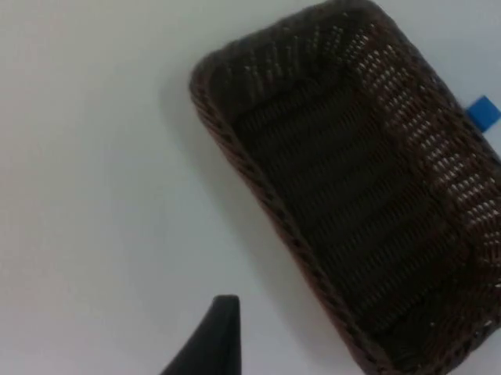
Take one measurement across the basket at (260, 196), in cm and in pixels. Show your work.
True size ~ 30.0 cm
Edges: (275, 23), (481, 343)
Size in the image = sqrt((481 - 275)**2 + (343 - 23)**2) = 381 px
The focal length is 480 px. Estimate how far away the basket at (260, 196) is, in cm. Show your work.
Depth = focal length * true size / size in the image = 480 * 30.0 / 381 = 37.8 cm
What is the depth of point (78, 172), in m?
0.403
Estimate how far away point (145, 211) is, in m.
0.402
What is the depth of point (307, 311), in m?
0.401
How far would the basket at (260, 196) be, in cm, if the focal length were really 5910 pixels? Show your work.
Depth = focal length * true size / size in the image = 5910 * 30.0 / 381 = 465.4 cm
